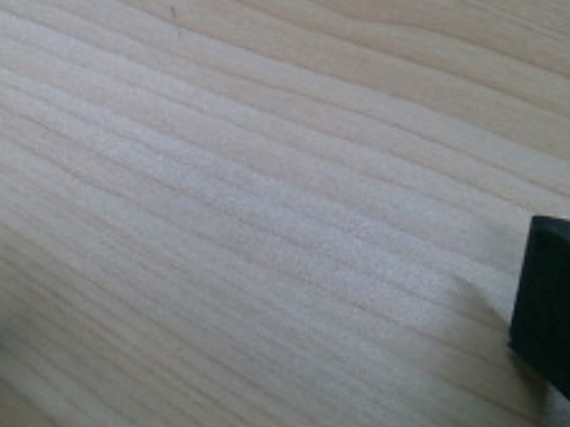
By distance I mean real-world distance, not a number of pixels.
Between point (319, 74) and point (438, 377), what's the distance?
79 mm.
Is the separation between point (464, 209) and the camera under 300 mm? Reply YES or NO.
YES.
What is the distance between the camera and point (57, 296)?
121 mm.
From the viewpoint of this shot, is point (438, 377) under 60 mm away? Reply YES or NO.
NO.
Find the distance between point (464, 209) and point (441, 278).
18 mm.
